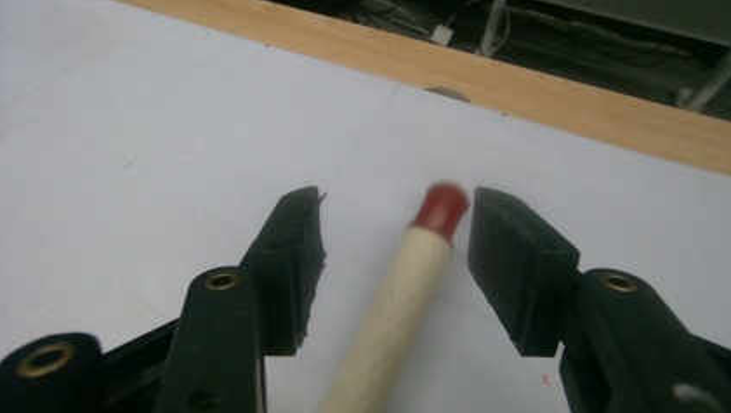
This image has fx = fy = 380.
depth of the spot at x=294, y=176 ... 0.229 m
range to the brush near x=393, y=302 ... 0.163 m
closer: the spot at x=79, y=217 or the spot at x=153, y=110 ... The spot at x=79, y=217
